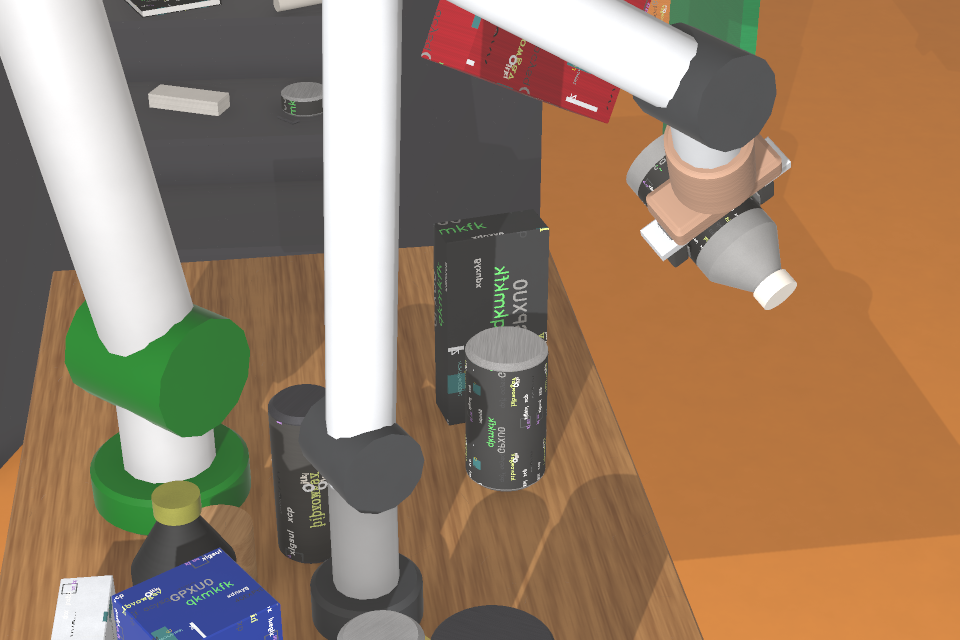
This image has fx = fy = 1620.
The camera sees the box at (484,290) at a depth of 1.35 metres.
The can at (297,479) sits 1.20 metres from the camera.
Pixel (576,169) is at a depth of 3.68 metres.
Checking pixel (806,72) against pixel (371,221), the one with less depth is pixel (371,221).
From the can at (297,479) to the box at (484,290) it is 0.25 metres.
